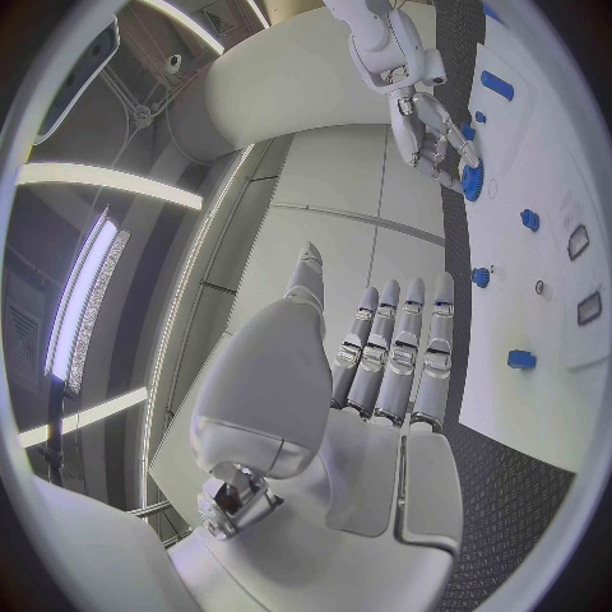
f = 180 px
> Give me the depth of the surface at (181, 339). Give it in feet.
Around 5.8 feet.
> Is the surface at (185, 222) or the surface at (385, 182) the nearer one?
The surface at (385, 182).
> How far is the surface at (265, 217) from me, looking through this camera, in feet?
Around 4.1 feet.
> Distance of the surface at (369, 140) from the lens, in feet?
Around 3.6 feet.
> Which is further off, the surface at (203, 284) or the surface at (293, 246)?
The surface at (203, 284).
